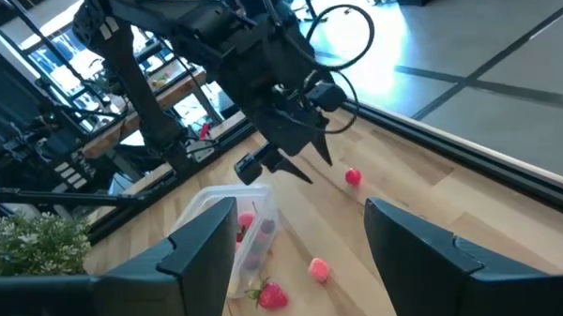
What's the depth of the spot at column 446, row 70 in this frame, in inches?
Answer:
The camera is 79.4 inches from the spot at column 446, row 70.
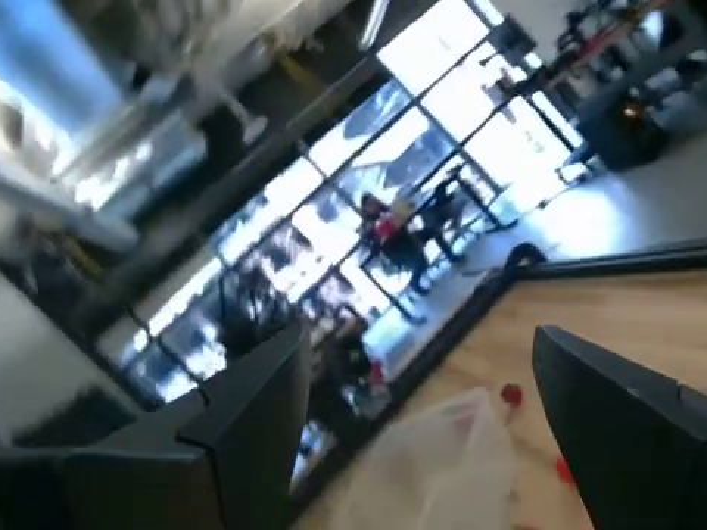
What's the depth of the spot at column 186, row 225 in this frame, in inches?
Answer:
The camera is 169.3 inches from the spot at column 186, row 225.
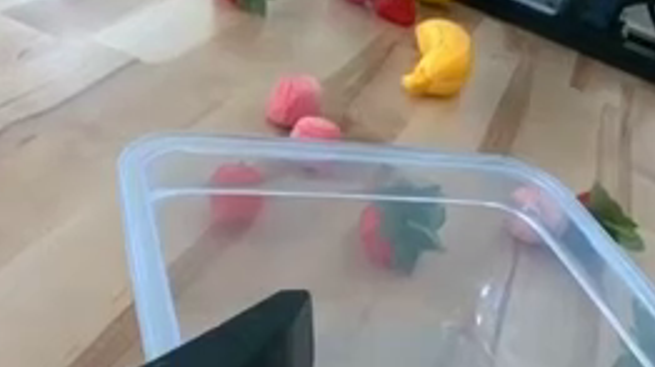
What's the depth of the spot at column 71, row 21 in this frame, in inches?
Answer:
The camera is 20.0 inches from the spot at column 71, row 21.
